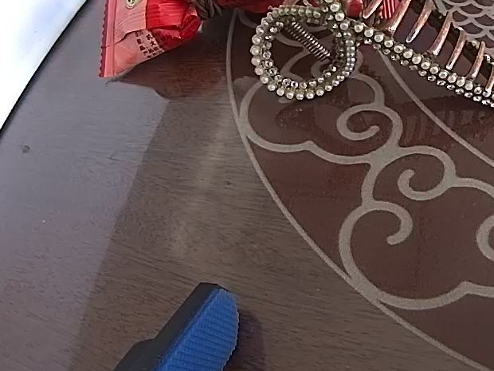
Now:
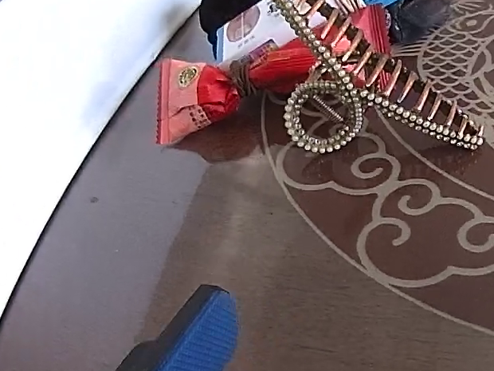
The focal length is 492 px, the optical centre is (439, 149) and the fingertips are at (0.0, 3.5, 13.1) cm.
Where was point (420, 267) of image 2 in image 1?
[423, 280]
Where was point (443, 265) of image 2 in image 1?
[455, 279]
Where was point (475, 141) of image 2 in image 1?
out of view
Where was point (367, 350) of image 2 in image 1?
out of view
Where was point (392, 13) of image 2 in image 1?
out of view
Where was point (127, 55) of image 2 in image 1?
out of view
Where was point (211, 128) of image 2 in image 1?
[164, 58]
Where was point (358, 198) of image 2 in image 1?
[345, 168]
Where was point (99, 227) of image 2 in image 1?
[35, 187]
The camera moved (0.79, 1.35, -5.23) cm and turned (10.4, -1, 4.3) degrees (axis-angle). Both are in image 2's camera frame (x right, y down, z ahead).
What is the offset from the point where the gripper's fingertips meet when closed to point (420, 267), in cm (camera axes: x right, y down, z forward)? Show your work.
Same point in image 1: (423, 280)
Lens distortion: small
Corrected for the turn = (423, 280) rotated by (-10.4, 1, -4.3) degrees = (445, 382)
Disparity in y = 382 - 267 = 115 px
Pixels from centre = 382 - 149 = 233 px
Depth = (focal length * move down - pixels from centre * move ahead) / disparity = (492 * 1.35 - 233 * (-5.23)) / 115 = (664.2 - (-1218.59)) / 115 = 1882.79 / 115 = 16.4 cm
Right of the camera = (x - centre x) * depth / focal length = (420 - 439) * 16.4 / 492 = -0.6 cm
Down from the camera = (y - centre y) * depth / focal length = (267 - 149) * 16.4 / 492 = 3.9 cm
From the fingertips = (right, down, depth) - fingertips = (-0.6, 3.9, 16.4) - (0.0, 3.5, 13.1) = (-0.6, 0.4, 3.3) cm
Between the fingers? no
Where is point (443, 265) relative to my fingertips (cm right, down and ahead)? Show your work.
Same point in image 1: (455, 279)
Lens distortion: small
Corrected for the turn = (455, 279) rotated by (-10.4, 1, -4.3) degrees = (479, 379)
Disparity in y = 379 - 265 = 114 px
Pixels from centre = 379 - 149 = 230 px
Depth = (focal length * move down - pixels from centre * move ahead) / disparity = (492 * 1.35 - 230 * (-5.23)) / 114 = (664.2 - (-1202.9)) / 114 = 1867.1 / 114 = 16.4 cm
Right of the camera = (x - centre x) * depth / focal length = (443 - 439) * 16.4 / 492 = 0.1 cm
Down from the camera = (y - centre y) * depth / focal length = (265 - 149) * 16.4 / 492 = 3.9 cm
From the fingertips = (right, down, depth) - fingertips = (0.1, 3.9, 16.4) - (0.0, 3.5, 13.1) = (0.1, 0.4, 3.3) cm
Between the fingers? no
